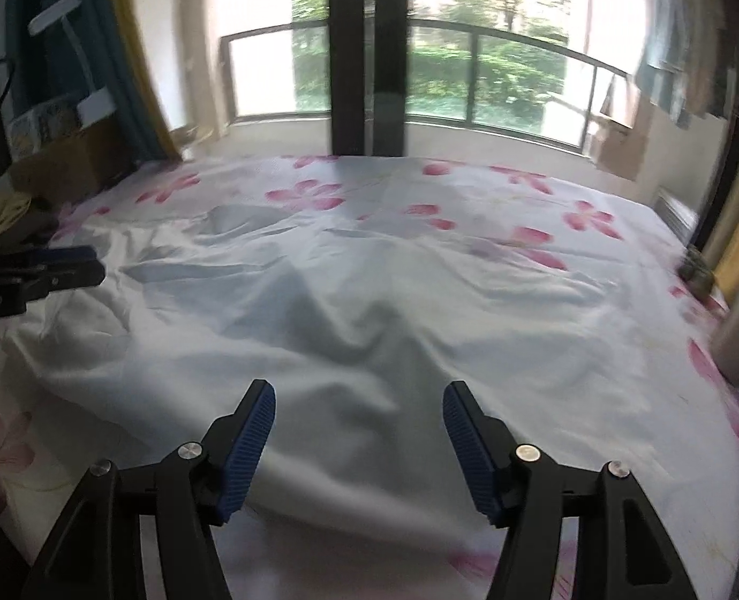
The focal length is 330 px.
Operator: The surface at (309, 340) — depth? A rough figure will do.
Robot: ~18 cm
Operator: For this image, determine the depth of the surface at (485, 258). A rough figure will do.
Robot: ~29 cm
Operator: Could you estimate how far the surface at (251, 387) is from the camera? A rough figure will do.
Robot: ~10 cm
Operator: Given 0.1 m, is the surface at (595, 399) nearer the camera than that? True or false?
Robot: false
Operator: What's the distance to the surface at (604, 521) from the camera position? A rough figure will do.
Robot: ~5 cm
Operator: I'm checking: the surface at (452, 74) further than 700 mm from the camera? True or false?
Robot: true
